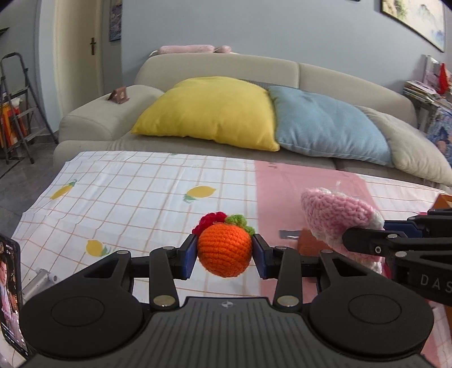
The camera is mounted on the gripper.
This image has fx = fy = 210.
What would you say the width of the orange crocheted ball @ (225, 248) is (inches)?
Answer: 1.4
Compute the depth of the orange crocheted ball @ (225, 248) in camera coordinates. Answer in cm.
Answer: 12.7
